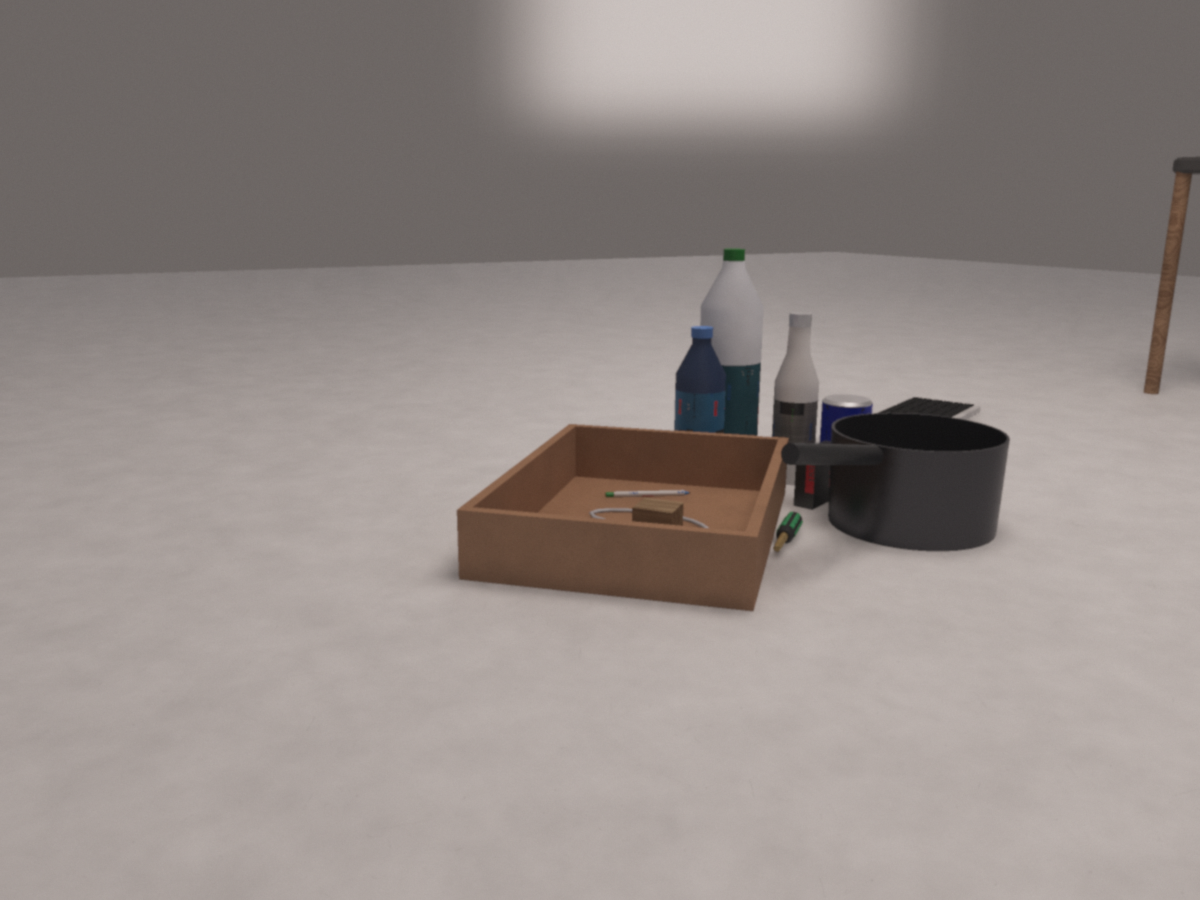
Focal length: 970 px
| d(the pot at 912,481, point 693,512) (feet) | 0.9 |
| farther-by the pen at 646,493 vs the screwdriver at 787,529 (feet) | 0.5 |
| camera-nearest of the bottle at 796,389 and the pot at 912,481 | pot |
